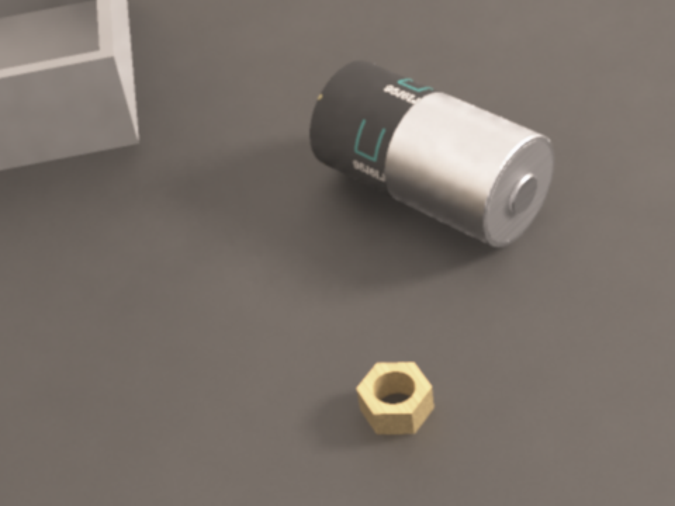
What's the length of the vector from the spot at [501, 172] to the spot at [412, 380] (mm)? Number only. 48
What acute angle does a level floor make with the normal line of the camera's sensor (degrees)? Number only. 44
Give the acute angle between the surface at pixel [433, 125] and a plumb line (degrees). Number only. 73
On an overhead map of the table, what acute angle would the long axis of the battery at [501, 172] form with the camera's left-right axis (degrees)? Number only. 41
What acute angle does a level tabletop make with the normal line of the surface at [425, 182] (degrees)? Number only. 19
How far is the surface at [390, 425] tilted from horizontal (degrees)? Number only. 90
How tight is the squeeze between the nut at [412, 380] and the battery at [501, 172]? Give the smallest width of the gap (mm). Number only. 35
